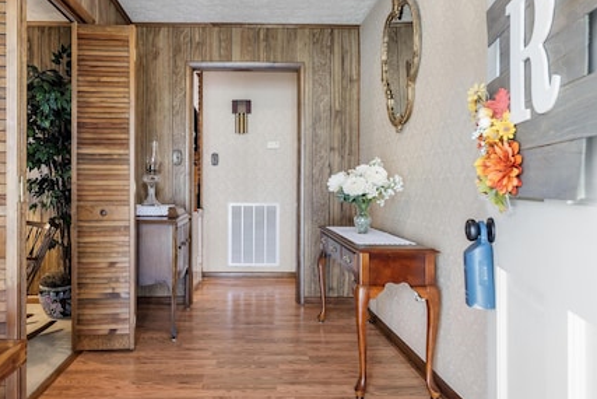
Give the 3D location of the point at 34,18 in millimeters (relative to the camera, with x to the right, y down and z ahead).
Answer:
(-2205, -1505, 3521)

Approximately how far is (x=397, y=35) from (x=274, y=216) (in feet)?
8.31

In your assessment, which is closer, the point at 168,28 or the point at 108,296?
the point at 108,296

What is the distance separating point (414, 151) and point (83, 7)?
2218 mm

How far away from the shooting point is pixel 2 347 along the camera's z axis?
3.98ft

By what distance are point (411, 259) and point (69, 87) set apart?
2.68 m

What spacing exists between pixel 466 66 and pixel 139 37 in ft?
9.49

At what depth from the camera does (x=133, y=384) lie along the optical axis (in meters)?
2.40

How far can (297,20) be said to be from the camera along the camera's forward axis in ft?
12.6

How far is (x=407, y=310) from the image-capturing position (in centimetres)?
293

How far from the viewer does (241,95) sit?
488cm

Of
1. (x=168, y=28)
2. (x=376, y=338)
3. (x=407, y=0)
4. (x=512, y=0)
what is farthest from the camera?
(x=168, y=28)

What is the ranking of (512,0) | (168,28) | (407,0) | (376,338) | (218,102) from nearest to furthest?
1. (512,0)
2. (407,0)
3. (376,338)
4. (168,28)
5. (218,102)

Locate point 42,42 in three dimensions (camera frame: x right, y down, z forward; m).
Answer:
(-2.24, -1.37, 3.71)

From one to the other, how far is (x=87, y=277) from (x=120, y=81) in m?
1.26

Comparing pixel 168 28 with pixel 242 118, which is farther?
pixel 242 118

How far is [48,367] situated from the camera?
2.59m

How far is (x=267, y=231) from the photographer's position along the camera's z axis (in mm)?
5026

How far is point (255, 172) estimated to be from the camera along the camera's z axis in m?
4.96

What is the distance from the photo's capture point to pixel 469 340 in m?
2.17

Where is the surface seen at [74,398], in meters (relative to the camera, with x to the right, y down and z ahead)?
(-1.12, 0.99, 2.22)

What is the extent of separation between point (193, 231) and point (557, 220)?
12.1 feet

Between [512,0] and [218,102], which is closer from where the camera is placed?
[512,0]
